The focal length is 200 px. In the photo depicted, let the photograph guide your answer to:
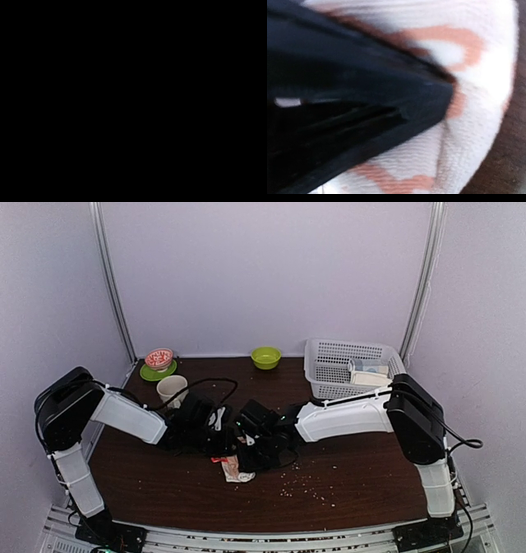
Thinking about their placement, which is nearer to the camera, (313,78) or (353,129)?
(313,78)

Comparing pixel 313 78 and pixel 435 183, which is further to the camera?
pixel 435 183

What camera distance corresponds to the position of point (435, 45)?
2.06 inches

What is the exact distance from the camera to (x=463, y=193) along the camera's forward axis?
3.40 inches

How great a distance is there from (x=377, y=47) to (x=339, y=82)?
0.015 metres

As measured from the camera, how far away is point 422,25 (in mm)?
51

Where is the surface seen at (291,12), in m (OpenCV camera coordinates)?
(-0.024, -0.019, 0.038)

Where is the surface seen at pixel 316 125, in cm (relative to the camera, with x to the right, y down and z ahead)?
(-2.3, 0.8, 5.4)

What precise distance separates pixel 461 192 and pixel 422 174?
0.161 feet

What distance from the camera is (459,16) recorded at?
0.164ft

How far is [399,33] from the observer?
0.053 m

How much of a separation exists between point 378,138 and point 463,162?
0.092ft

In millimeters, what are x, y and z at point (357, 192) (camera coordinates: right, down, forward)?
(-11, 28, 52)

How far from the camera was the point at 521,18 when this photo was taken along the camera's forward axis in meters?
0.064

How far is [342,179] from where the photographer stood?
0.176 ft

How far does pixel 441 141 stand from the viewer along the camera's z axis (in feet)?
0.190

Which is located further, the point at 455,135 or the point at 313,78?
the point at 455,135

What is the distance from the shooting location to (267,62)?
0.96 inches

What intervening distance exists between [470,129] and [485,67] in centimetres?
1.9

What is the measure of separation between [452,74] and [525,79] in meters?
0.040
